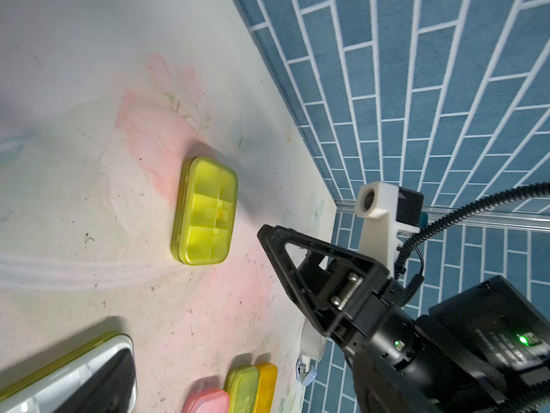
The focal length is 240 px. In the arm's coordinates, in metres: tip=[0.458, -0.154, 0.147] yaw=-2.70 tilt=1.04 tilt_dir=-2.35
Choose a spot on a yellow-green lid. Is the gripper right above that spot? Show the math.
Yellow-green lid: at (207, 198)
Going straight down, the gripper lands at: (78, 275)
Gap right in the image: about 0.110 m
Gap up in the image: about 0.039 m
Image right, in the arm's axes = (cos(yaw), sin(yaw)) = (cos(-2.70), sin(-2.70)) = (-0.904, -0.427)
Image up, in the arm's axes = (-sin(yaw), cos(yaw)) = (0.427, -0.904)
Move = gap right * image right + gap up * image up = 0.110 * (-0.904, -0.427) + 0.039 * (0.427, -0.904) = (-0.083, -0.082) m
Goal = tip + move = (0.458, -0.154) + (-0.083, -0.082) = (0.375, -0.236) m
Distance to move = sqrt((-0.083)^2 + (-0.082)^2) = 0.117 m
Lined up (within 0.02 m)? 0.117 >= 0.02, so no
